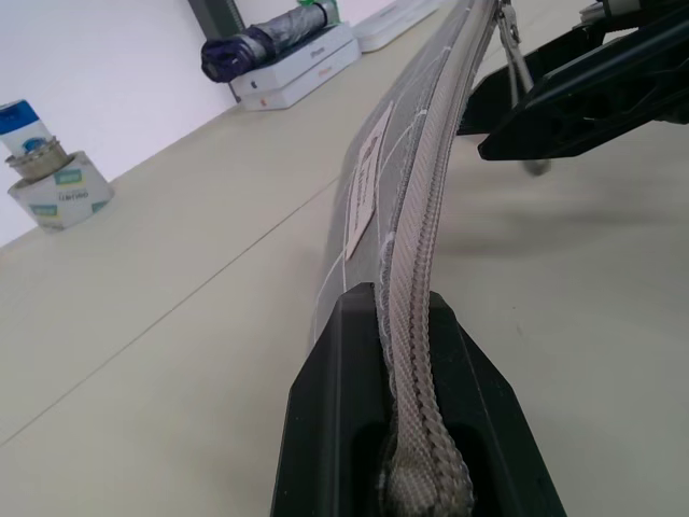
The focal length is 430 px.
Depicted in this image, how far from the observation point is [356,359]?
65mm

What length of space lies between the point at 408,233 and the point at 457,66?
54mm

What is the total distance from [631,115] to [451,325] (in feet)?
0.33

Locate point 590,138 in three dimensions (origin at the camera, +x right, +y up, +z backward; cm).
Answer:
(7.6, 3.9, -13.0)

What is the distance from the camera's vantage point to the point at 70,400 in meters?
0.25

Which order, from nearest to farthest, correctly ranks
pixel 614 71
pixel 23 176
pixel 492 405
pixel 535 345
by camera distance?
pixel 492 405, pixel 614 71, pixel 535 345, pixel 23 176

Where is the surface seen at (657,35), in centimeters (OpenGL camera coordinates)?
(8.3, 6.1, -11.1)

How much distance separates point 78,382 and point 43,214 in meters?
0.32

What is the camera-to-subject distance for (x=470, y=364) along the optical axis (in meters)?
0.07

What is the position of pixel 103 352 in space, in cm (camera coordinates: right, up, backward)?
(-15.7, -5.9, -27.7)

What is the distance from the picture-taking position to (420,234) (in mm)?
72

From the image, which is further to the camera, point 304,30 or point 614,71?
point 304,30

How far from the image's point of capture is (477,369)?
0.07m

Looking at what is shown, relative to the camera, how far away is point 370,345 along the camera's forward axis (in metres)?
0.07

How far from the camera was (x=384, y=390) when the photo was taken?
0.06 metres

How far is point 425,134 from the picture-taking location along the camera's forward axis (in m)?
0.08

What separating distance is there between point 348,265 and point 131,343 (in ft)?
0.70

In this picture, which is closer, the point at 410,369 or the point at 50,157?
the point at 410,369

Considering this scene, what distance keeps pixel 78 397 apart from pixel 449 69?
26.6 cm

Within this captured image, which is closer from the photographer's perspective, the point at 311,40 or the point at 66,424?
the point at 66,424

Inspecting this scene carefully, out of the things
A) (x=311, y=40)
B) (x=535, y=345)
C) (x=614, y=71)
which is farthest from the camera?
(x=311, y=40)

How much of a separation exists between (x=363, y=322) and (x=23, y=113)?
545 mm

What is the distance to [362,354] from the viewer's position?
6.5 centimetres
